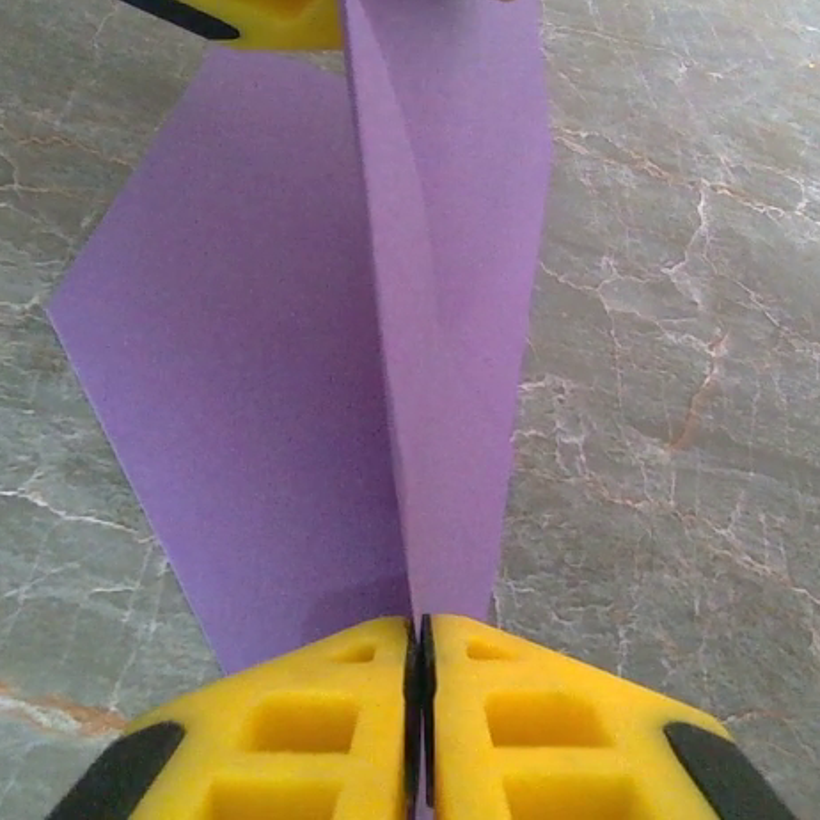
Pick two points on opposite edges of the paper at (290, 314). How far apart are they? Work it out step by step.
Actual span ≈ 9.7 cm
Endpoints: (61, 288), (523, 342)
Span in the image = √((523 - 61)² + (342 - 288)²) = 465 px
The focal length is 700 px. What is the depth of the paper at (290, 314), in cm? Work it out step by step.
Depth = focal length · actual span / span in the image = 700 · 9.7 / 465 = 14.6 cm
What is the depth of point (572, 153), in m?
0.196
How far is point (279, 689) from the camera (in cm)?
7.1
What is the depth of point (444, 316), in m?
0.140
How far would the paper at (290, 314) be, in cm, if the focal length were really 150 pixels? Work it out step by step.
Depth = focal length · actual span / span in the image = 150 · 9.7 / 465 = 3.1 cm
